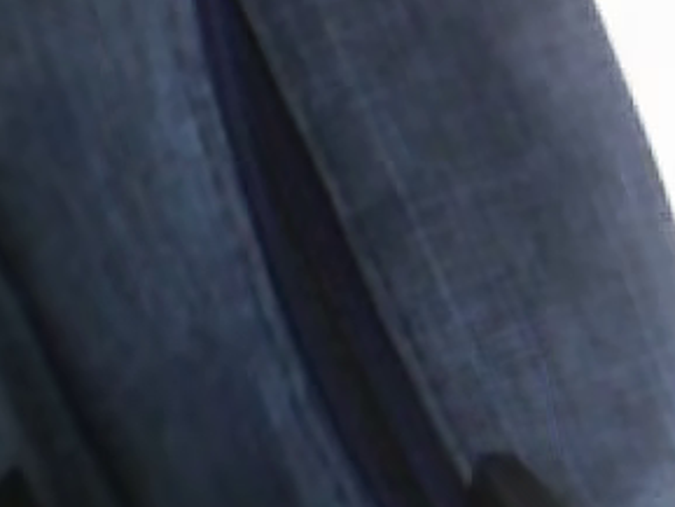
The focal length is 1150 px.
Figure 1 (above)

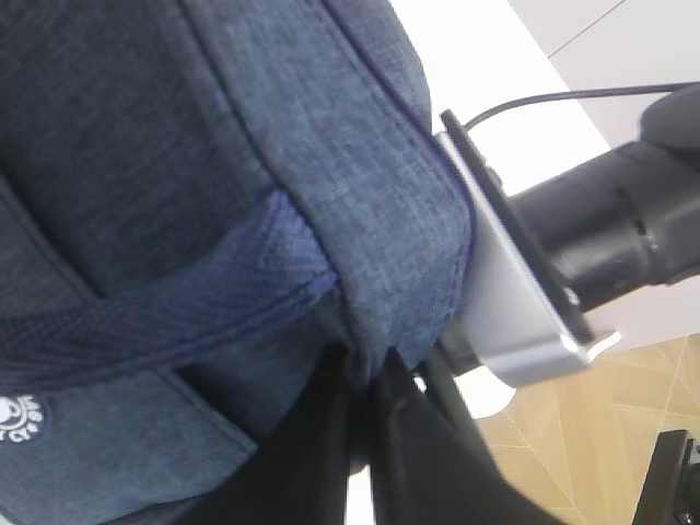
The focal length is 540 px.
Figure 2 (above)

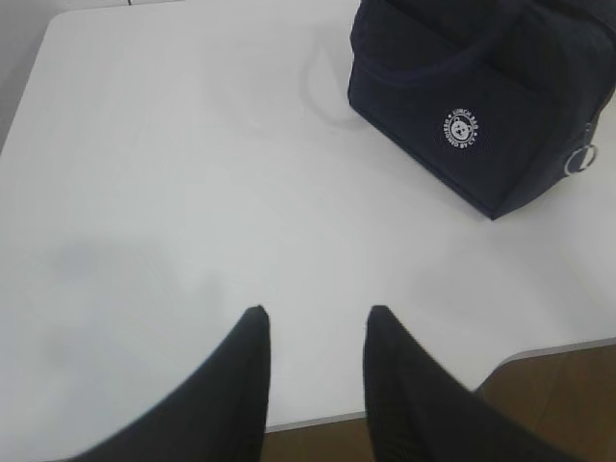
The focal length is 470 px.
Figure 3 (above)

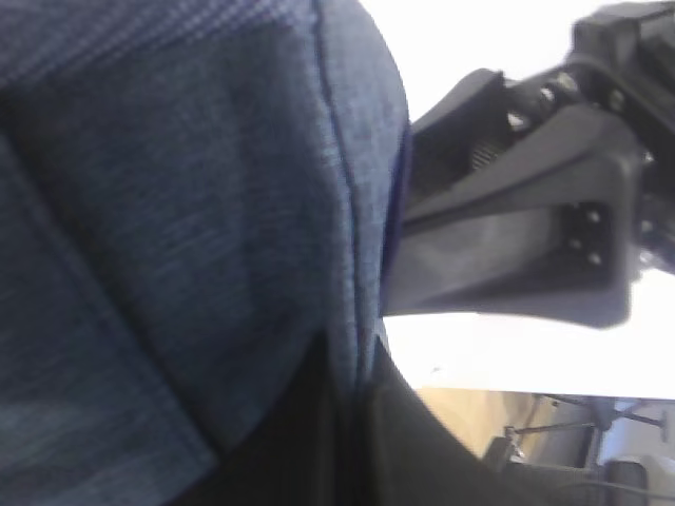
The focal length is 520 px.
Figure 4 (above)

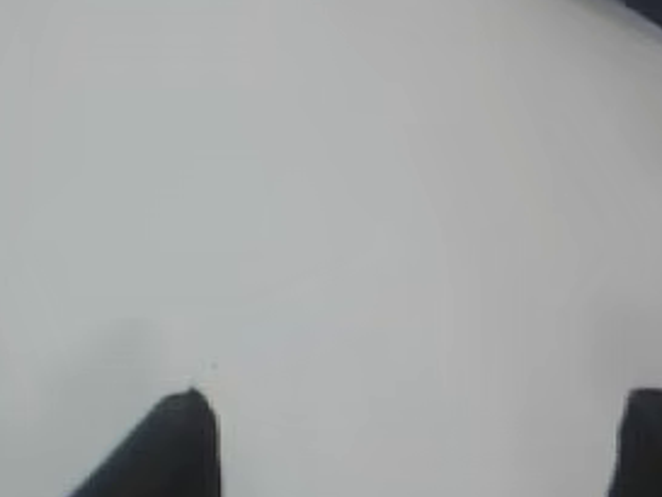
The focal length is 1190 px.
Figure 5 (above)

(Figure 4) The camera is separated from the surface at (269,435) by 8 cm.
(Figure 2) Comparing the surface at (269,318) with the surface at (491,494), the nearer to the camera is the surface at (491,494).
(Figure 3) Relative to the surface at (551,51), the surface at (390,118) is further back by 16 cm.
